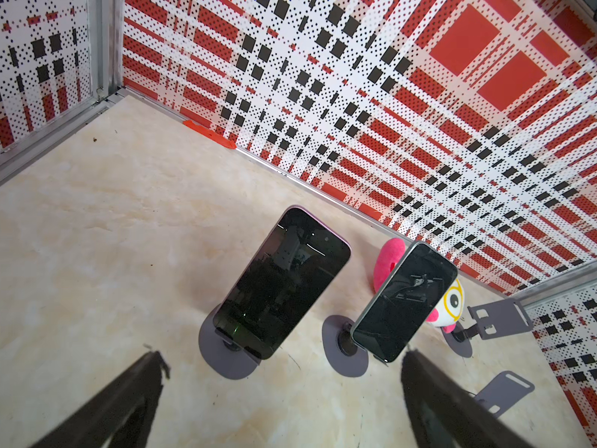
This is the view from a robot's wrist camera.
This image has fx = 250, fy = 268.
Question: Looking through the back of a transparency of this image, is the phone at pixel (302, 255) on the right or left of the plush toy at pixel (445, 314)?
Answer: right

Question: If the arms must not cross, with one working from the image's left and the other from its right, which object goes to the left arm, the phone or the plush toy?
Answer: the phone

